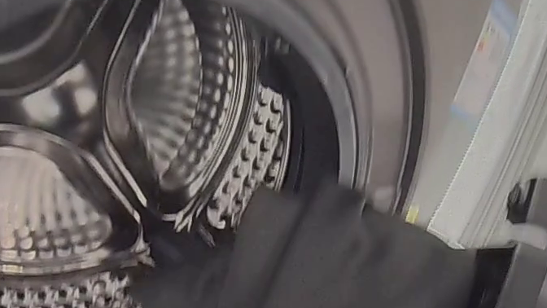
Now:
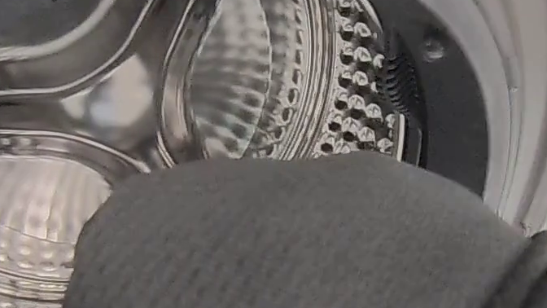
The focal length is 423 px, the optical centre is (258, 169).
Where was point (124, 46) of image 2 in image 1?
[72, 58]
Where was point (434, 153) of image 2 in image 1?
[307, 125]
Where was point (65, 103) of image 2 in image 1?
[24, 102]
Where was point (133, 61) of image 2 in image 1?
[80, 70]
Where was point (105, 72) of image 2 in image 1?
[56, 78]
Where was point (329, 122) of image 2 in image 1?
[254, 120]
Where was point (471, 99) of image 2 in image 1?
[315, 78]
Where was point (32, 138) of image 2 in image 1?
out of view
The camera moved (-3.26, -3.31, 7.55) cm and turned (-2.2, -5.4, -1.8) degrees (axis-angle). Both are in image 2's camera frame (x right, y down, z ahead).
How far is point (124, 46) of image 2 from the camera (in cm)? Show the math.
Same point in image 1: (72, 58)
Lens distortion: too large to triangulate
Depth by eye ≈ 35.4 cm
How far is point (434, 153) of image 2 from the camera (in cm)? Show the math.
Same point in image 1: (307, 125)
Lens distortion: too large to triangulate
Depth by eye ≈ 22.6 cm
